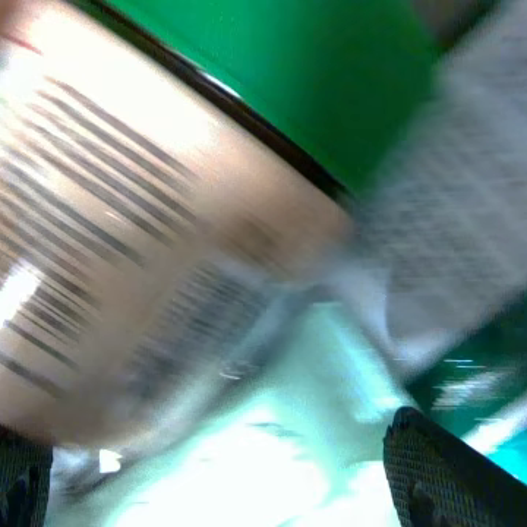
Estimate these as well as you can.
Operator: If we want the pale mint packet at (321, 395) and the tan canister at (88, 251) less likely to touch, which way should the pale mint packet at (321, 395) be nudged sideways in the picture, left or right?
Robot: Right
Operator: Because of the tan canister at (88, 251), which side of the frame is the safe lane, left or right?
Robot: Right
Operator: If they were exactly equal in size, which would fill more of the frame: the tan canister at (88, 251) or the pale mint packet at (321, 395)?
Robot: The tan canister
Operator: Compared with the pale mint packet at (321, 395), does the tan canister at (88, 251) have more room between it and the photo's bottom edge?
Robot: Yes
